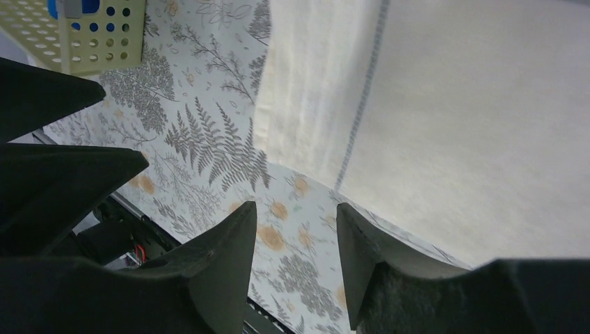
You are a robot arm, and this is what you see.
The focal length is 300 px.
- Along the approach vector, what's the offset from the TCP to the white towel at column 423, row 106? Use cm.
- 8.0 centimetres
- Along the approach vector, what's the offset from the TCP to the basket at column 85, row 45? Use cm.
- 17.8 centimetres
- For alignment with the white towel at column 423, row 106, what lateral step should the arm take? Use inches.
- 3.3 inches right
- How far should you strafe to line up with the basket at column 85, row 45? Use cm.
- 19.4 centimetres left
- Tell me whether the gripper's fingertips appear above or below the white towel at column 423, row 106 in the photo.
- below
